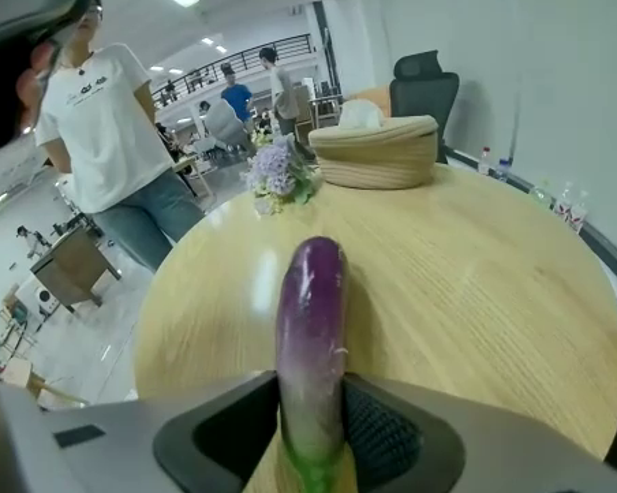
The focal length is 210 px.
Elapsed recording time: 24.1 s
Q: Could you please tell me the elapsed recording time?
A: 24.1 s
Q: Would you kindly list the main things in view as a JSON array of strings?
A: ["eggplant", "round wooden table", "woven basket", "flowers", "office chair", "bottles", "people", "gripper"]
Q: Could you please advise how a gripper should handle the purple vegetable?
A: Hold it gently but firmly so that its smooth skin isn't bruised and it doesn't slip.
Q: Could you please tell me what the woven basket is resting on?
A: The round wooden table
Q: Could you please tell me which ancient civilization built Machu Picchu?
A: Machu Picchu was built by the Inca civilization in the 15th century.
Q: Give me the depth of point (292, 314). (in meters) Roughly is fine.
A: 0.10 meters
